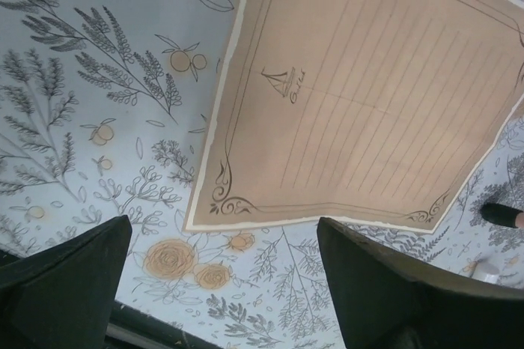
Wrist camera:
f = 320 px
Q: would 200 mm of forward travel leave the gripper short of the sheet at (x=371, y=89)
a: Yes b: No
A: b: No
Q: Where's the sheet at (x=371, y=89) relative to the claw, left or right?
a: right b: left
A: a: right
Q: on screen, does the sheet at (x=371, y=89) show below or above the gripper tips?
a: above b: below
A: a: above
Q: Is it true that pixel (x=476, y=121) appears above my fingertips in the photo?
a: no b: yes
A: b: yes
